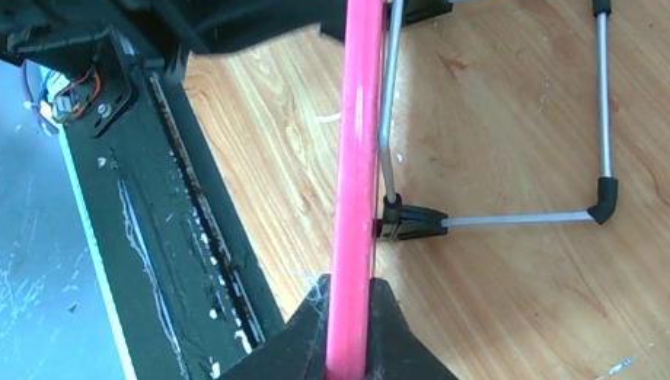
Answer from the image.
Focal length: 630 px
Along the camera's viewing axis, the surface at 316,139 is 18.6 in out.
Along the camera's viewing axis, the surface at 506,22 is 15.6 in out.
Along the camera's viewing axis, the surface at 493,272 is 14.2 in out.
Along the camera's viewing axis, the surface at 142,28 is 11.1 in out.
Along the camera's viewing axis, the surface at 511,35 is 15.4 in out.
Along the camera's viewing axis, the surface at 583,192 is 13.4 in out.
